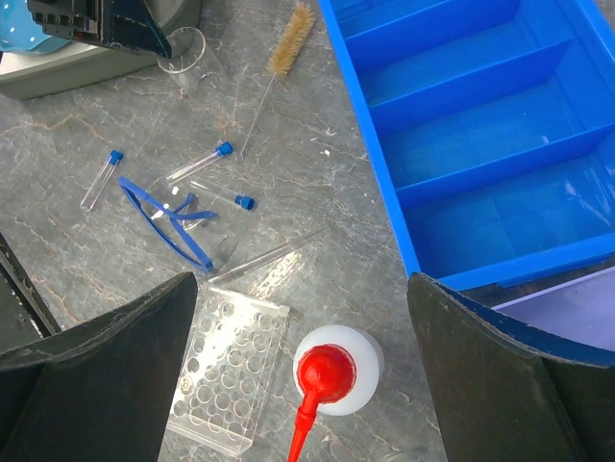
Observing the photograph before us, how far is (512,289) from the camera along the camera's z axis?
1.046 ft

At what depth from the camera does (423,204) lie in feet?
1.169

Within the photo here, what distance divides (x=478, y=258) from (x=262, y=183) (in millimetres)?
229

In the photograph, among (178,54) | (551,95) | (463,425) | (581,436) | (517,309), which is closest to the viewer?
(581,436)

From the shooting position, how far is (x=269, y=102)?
43.8 centimetres

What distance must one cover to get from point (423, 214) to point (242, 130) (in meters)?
0.226

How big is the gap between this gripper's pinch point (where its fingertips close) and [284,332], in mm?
229

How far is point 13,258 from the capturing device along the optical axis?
473 millimetres

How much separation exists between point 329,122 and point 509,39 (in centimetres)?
20.0

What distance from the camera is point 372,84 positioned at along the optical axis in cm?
40.6

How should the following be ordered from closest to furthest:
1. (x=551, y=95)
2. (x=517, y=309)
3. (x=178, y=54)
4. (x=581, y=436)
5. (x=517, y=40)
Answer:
(x=581, y=436)
(x=517, y=309)
(x=551, y=95)
(x=517, y=40)
(x=178, y=54)

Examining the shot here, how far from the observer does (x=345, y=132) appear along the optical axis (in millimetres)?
405

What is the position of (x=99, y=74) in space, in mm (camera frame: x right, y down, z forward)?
(-271, -206, 488)

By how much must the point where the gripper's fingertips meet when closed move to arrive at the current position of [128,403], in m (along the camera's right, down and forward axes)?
(-0.042, 0.022, -0.056)

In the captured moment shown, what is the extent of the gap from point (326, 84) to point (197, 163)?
0.174 meters

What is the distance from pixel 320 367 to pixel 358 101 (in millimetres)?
214

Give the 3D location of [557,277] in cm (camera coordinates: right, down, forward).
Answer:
(20.9, 3.8, 30.9)

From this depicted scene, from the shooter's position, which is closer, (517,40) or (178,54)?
(517,40)

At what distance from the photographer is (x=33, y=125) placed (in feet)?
1.726

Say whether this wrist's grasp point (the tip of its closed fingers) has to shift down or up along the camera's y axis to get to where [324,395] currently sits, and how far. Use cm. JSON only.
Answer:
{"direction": "down", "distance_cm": 6.9}

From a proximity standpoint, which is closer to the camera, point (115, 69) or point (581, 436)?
point (581, 436)

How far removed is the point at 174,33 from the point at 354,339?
1.355 ft

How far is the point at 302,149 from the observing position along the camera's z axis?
41.2cm

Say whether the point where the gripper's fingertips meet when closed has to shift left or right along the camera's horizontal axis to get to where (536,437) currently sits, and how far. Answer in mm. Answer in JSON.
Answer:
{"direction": "right", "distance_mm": 45}

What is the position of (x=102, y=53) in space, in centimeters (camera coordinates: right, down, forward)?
(-24.1, -21.1, 44.1)

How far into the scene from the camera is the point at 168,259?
41.7 cm
